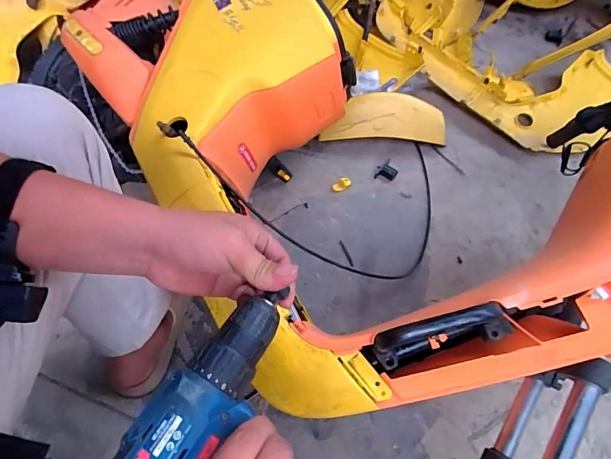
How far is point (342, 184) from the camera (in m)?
0.892
